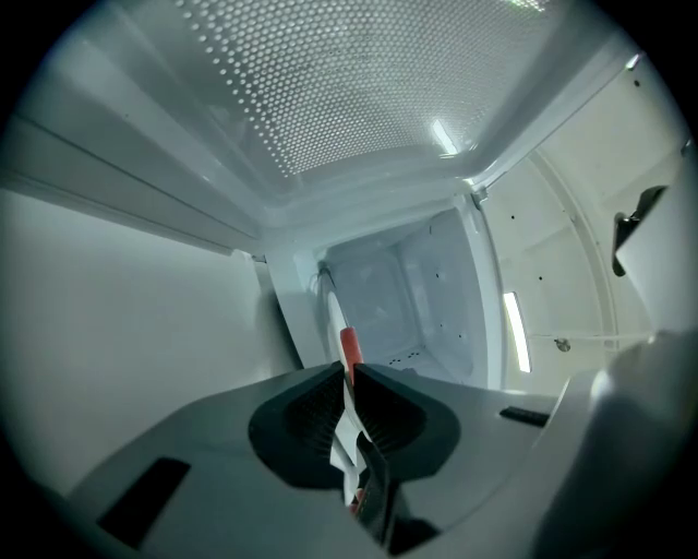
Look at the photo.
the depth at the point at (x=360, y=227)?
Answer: The estimated depth of the point at (x=360, y=227) from the camera is 14.3cm.
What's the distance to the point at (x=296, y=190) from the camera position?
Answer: Relative to the camera, the point at (x=296, y=190) sits at a depth of 8.6cm.
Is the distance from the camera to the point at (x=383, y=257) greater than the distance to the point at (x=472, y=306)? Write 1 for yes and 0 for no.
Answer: 1
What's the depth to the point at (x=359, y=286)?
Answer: By my estimate, the point at (x=359, y=286) is 40.3cm from the camera.
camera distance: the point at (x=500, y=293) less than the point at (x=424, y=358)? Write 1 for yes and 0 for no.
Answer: 1
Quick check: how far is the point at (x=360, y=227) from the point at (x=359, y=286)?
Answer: From the point at (x=360, y=227) to the point at (x=359, y=286) it is 26.7cm.
